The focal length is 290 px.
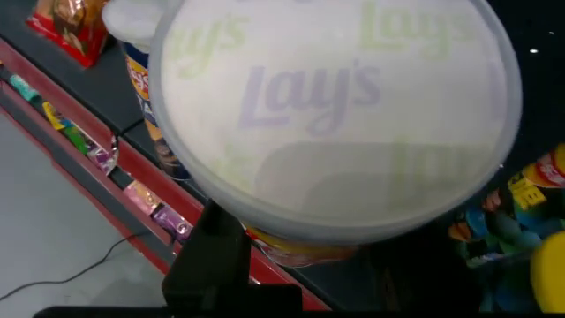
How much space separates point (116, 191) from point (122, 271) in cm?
48.1

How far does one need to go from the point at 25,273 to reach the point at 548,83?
1.429m

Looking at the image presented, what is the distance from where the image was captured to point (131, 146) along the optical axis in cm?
40.7

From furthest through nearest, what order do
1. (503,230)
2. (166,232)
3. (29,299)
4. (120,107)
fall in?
(29,299) → (166,232) → (120,107) → (503,230)

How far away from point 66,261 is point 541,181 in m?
1.346

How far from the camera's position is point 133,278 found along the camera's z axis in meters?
1.126

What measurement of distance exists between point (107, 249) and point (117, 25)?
1.182 meters

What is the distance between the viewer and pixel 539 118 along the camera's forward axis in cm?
35.5

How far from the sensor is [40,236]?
106.3cm

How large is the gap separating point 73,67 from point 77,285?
908 millimetres

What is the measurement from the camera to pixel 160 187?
393mm

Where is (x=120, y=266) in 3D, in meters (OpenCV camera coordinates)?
(-0.629, 0.419, 1.134)

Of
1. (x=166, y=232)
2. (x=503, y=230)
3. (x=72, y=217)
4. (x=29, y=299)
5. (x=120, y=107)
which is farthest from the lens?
(x=72, y=217)

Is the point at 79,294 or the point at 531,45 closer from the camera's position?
the point at 531,45

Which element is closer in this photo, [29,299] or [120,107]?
[120,107]

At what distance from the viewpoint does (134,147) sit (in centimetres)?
40.7

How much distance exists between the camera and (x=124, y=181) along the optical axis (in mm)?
832

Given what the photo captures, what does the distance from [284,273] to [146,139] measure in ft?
0.878

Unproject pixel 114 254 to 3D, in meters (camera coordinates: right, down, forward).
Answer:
(-0.660, 0.378, 1.147)

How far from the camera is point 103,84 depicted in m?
0.472

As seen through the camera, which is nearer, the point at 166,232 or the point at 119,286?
the point at 166,232

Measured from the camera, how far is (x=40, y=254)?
1035 mm

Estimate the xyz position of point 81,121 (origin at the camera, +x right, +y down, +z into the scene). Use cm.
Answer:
(-31.0, -5.9, 45.0)
